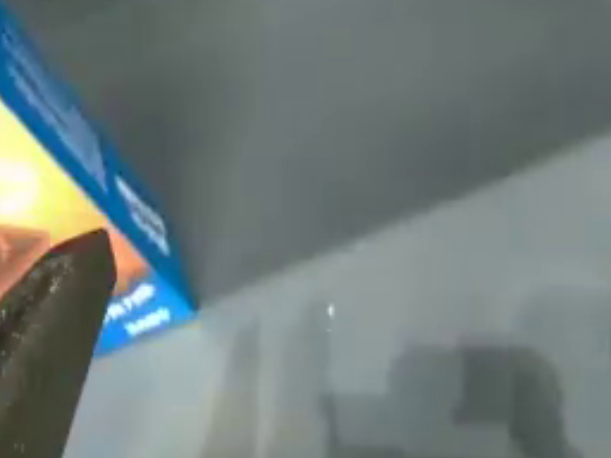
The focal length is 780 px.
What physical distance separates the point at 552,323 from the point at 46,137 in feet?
0.460

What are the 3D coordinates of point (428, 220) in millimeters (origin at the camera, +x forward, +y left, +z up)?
(249, -39, 2)

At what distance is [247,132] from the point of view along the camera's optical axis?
0.289m

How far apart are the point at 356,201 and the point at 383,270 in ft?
0.093

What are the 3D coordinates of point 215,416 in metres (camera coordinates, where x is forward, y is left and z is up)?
(0.230, 0.026, -0.055)

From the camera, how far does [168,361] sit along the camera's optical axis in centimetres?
24.4

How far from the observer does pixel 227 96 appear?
0.985ft

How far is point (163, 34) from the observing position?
328 mm

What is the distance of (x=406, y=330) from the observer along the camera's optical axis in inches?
9.03

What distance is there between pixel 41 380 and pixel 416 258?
0.157 m

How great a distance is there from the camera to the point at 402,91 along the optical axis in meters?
0.281

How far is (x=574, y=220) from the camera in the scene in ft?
0.773

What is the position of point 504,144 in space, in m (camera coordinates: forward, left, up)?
(0.258, -0.065, 0.027)

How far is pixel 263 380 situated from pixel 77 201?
7.4 centimetres

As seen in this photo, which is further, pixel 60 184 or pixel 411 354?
pixel 411 354

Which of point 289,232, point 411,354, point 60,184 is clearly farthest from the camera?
point 289,232

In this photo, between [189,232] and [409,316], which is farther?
[189,232]

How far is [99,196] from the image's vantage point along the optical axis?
210 mm

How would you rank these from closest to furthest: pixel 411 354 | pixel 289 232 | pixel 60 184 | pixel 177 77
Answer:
pixel 60 184 → pixel 411 354 → pixel 289 232 → pixel 177 77

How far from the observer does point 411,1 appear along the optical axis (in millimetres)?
305

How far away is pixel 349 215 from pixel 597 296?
0.267 ft

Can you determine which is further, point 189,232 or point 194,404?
point 189,232
